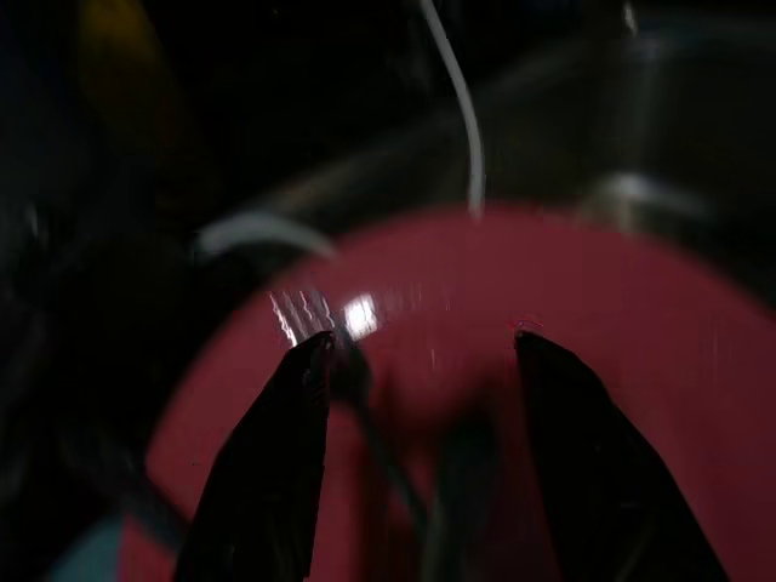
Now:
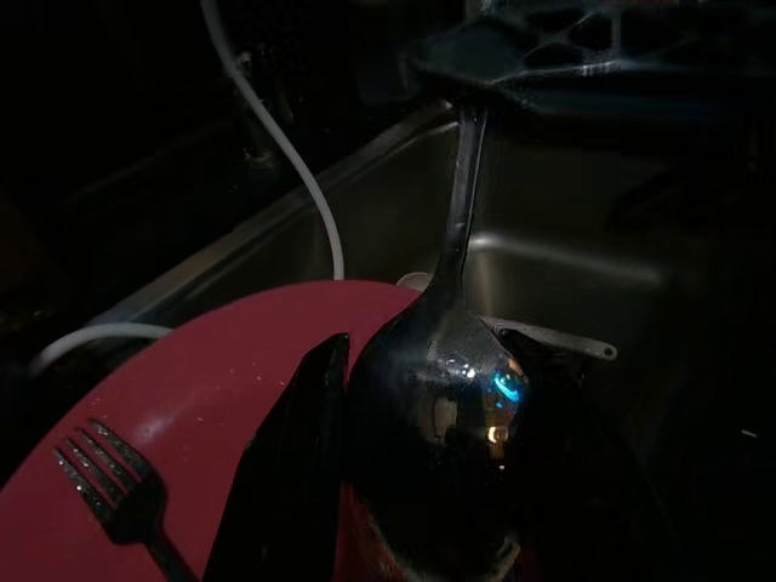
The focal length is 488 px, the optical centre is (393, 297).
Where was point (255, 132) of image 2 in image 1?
[413, 32]
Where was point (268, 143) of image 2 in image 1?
[425, 46]
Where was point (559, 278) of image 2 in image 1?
[712, 240]
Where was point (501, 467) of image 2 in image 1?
moved
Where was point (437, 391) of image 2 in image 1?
moved
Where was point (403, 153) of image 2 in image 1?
[566, 73]
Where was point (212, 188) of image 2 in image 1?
[360, 89]
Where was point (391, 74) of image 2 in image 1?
out of view
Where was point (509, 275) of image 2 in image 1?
[652, 227]
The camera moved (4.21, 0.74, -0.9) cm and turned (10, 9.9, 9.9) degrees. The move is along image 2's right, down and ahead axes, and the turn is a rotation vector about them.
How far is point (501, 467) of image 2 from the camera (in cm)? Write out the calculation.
Same point in image 1: it moved, so can't triangulate
Depth ≈ 8.0 cm
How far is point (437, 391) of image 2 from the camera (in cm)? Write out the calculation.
Same point in image 1: it moved, so can't triangulate
Depth ≈ 8.3 cm
